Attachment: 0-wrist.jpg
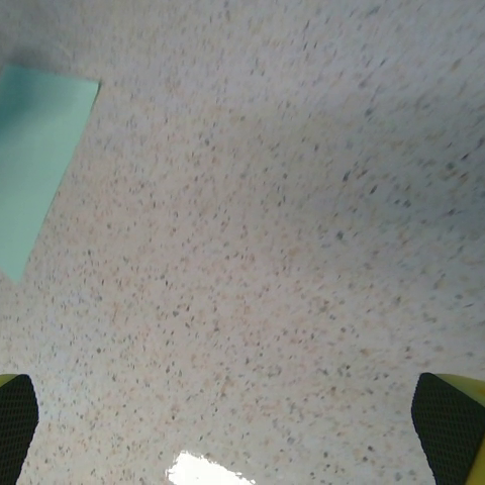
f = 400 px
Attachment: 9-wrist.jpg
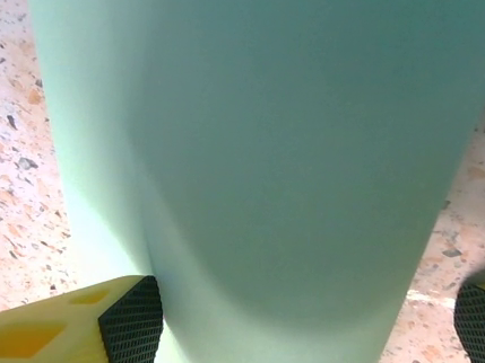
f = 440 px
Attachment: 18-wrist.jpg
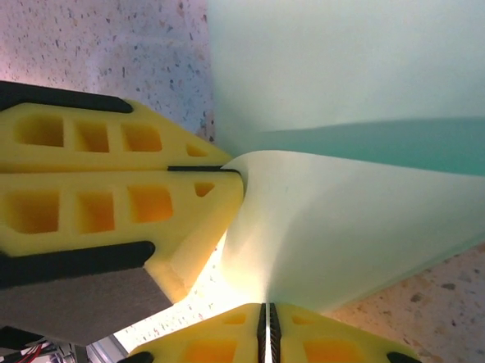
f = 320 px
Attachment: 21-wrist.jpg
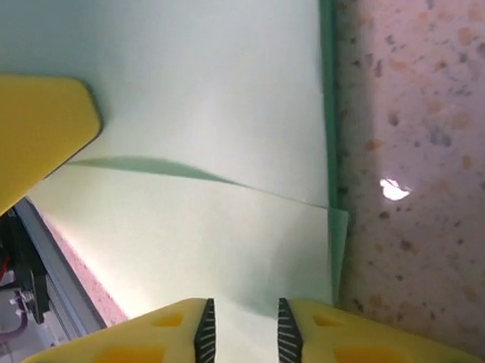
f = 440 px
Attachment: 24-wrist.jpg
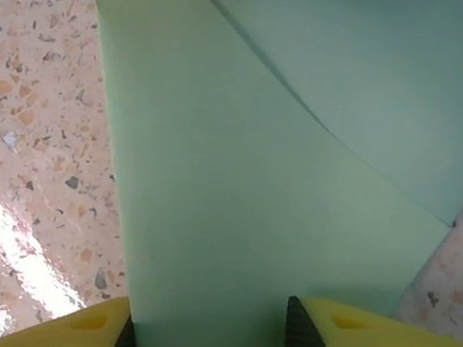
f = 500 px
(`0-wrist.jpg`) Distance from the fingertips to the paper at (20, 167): 366 mm.
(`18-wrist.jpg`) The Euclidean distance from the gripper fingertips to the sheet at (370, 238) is 38 mm.
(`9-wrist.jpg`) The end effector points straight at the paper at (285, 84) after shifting 5 mm left and 46 mm up.
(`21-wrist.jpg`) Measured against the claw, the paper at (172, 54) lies left.
